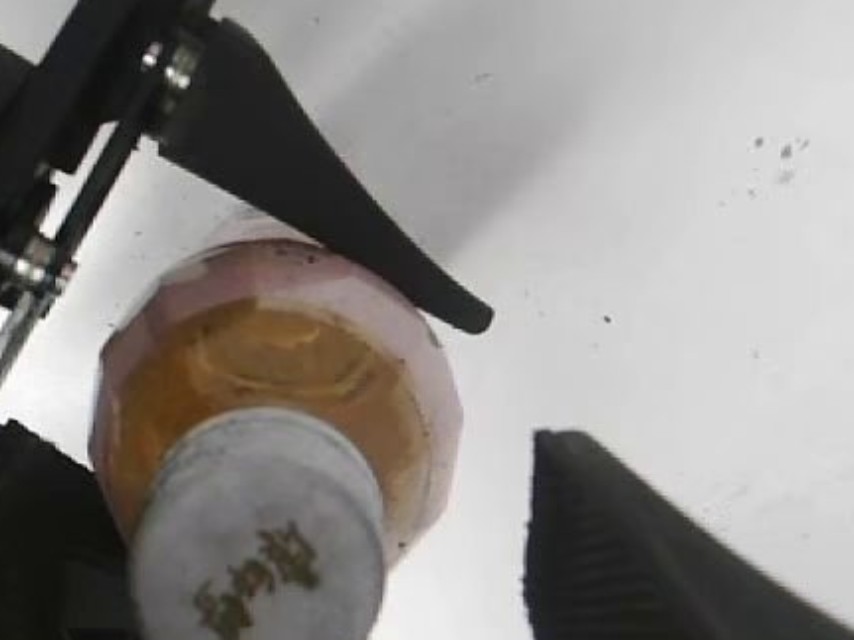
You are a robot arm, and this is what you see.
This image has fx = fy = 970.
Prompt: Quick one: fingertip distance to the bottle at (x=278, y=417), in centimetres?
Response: 1.2 centimetres.

